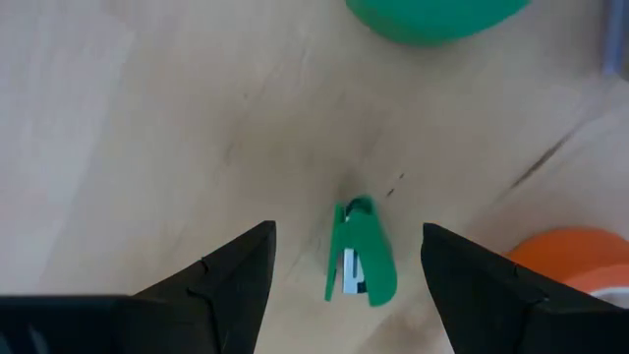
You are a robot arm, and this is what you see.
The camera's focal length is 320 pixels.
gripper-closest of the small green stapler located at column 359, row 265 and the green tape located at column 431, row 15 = The small green stapler.
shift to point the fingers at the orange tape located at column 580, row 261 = Right: 7.8 centimetres and down: 0.6 centimetres.
